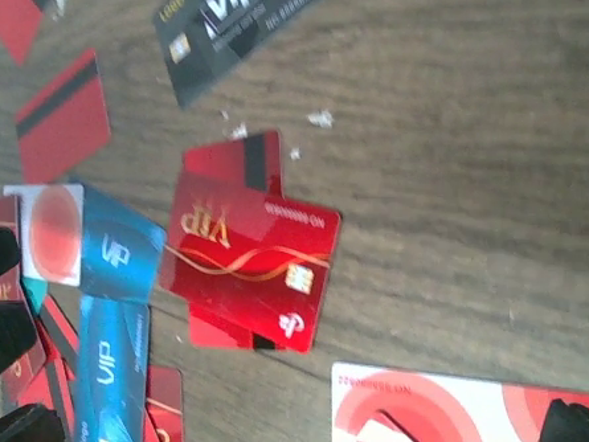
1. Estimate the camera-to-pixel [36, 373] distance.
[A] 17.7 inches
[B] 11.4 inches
B
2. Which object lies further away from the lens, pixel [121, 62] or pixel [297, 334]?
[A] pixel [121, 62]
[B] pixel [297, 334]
A
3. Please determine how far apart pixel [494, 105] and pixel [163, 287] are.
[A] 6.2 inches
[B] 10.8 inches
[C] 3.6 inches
A
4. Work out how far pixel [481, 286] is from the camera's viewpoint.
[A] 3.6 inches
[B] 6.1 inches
B
